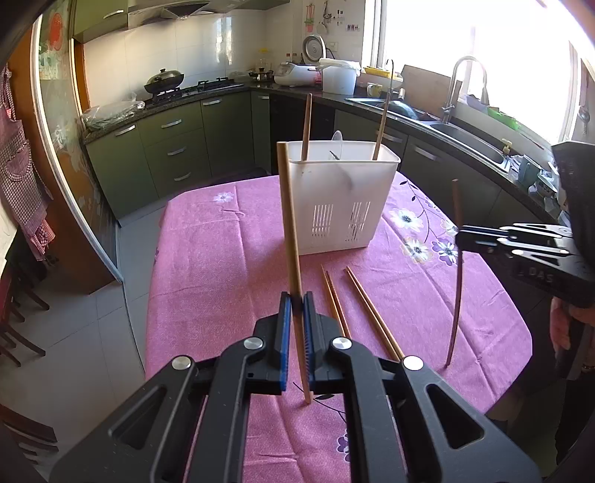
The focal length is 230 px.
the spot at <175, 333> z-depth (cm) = 25.0
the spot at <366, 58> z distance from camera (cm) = 115.9
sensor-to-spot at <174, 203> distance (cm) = 44.7
